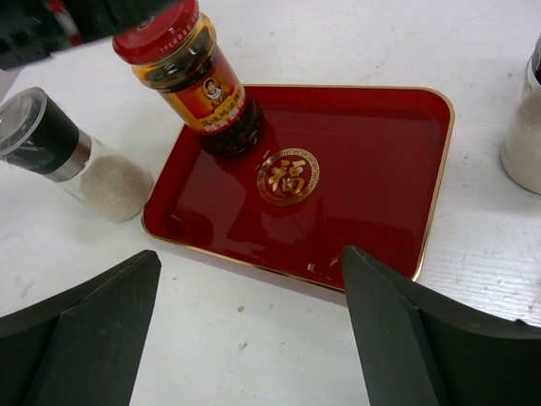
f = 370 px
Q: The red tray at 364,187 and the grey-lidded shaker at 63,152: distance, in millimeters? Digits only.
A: 235
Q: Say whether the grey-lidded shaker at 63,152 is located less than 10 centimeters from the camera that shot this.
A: nope
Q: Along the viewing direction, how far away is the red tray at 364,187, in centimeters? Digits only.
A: 28.7
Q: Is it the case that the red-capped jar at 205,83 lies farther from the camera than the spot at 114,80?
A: nope
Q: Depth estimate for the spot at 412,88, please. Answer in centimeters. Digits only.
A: 28.6
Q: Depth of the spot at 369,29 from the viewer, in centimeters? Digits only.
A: 35.8
